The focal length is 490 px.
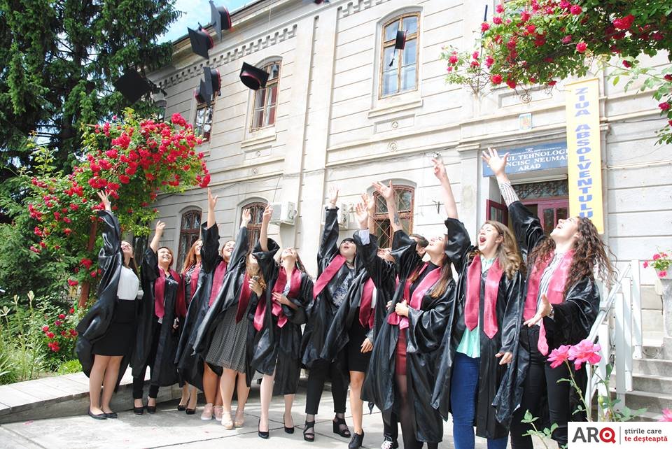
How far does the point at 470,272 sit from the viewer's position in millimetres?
3590

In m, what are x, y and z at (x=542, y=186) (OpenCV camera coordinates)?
(3.62, -0.67, 8.59)

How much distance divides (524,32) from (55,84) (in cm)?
1366

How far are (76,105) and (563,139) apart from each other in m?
12.5

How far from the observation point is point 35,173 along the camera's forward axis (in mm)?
14625

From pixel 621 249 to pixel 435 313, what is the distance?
4.97m

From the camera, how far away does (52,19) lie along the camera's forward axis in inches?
531

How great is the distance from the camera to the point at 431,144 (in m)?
9.45

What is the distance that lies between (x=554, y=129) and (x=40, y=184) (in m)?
8.15

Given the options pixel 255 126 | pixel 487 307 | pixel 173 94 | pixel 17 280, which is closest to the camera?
pixel 487 307

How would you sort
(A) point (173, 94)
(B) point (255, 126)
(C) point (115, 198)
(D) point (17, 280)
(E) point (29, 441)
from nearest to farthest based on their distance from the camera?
(E) point (29, 441)
(C) point (115, 198)
(D) point (17, 280)
(B) point (255, 126)
(A) point (173, 94)

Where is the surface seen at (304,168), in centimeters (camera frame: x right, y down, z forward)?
(-75, -132, 1159)

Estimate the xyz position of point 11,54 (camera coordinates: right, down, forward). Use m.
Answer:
(-8.64, -4.52, 13.05)

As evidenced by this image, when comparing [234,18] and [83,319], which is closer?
[83,319]

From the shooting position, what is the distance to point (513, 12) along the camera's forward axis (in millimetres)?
4527

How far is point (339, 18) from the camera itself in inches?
460

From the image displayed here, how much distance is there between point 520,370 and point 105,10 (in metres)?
14.7

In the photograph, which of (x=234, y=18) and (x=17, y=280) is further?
(x=234, y=18)

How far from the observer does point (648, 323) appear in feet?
22.2

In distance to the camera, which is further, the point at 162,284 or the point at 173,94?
the point at 173,94

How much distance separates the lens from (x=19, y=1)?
1312cm

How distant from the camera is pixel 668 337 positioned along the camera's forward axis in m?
5.51

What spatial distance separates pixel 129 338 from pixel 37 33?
11547 millimetres
